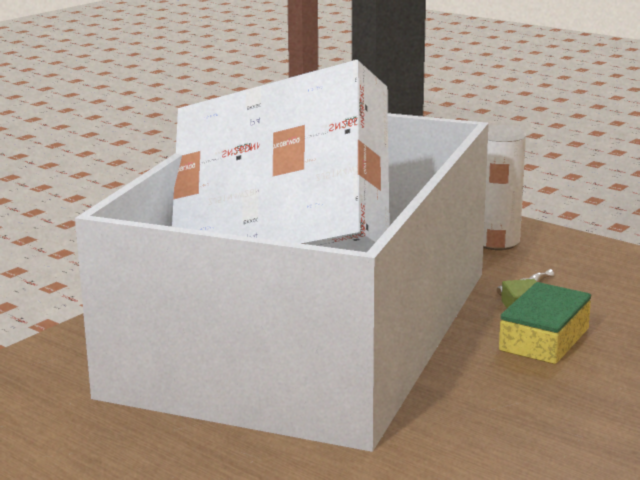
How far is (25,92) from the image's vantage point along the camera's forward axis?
16.412ft

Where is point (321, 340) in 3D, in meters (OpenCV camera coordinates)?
(0.001, 0.080, 0.970)

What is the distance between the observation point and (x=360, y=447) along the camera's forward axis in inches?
39.11

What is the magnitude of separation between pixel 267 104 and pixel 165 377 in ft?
0.90

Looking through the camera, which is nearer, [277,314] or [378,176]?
[277,314]

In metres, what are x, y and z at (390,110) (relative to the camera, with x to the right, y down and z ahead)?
(0.255, -0.469, 4.431)

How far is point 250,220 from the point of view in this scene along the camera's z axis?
3.610ft

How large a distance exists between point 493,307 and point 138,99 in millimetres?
3806

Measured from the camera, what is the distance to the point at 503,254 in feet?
4.50

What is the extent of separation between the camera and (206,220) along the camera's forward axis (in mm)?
1126

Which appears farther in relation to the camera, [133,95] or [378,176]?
[133,95]

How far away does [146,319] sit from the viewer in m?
1.02

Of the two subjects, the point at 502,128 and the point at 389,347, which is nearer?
the point at 389,347

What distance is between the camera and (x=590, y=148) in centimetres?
424.1

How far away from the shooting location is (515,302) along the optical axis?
1.16 meters

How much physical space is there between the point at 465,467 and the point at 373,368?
10.8 cm

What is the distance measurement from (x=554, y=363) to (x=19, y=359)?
1.633ft

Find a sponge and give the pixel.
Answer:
[544,322]
